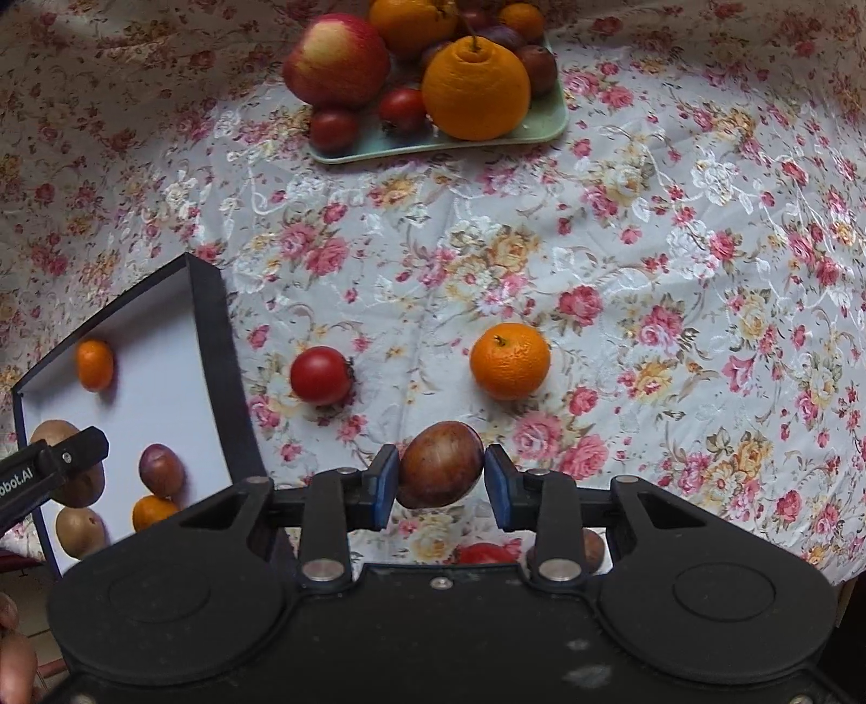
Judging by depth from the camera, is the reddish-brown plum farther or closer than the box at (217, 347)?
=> closer
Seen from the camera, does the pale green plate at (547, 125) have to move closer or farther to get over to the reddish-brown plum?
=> closer
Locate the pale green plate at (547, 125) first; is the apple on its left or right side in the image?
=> left
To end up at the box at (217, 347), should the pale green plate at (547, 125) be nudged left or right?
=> left
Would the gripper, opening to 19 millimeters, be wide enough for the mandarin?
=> No.
